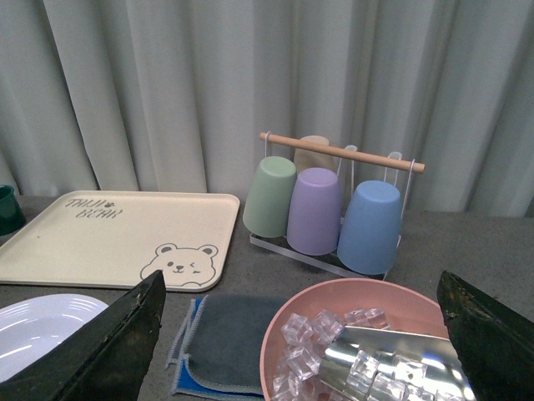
1. If someone blew on the pink bowl at column 410, row 312 from the side facing away from the middle of the photo, which way would it drift in the image, left or right?
Options: left | right
left
2. Turning the picture 90 degrees anticlockwise into portrait, which half would hold the pink bowl at column 410, row 312, the bottom or top?
Options: bottom | top
top
